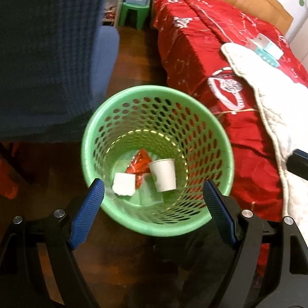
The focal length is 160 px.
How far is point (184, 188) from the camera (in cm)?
39.7
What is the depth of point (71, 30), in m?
0.108
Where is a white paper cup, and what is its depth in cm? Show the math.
Location: (163, 175)
Edge pixels: (161, 159), (166, 191)
Size in the image = sqrt((166 - 161)^2 + (191 - 159)^2) = 32 px
Real size: about 8.9 cm
Distance from the camera = focal length * real size / size in the image = 160 * 8.9 / 32 = 44.5 cm
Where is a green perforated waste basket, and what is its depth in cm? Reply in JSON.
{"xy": [214, 138], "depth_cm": 31.6}
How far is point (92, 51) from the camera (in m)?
0.145
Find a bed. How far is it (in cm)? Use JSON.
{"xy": [193, 58], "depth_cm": 50.0}
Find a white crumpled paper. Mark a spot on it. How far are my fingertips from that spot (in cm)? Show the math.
Where the fingertips would meet: pixel (153, 181), depth: about 13.1 cm
White crumpled paper: pixel (124, 184), depth: about 41.0 cm
Forward = object depth - fingertip depth = 41.0 - 13.1 = 27.9 cm
Right of the fingertips: about -7.9 cm
Down from the fingertips: about 8.5 cm
Straight-line distance = sqrt(forward^2 + right^2 + down^2) = sqrt(27.9^2 + (-7.9)^2 + 8.5^2) = 30.2 cm
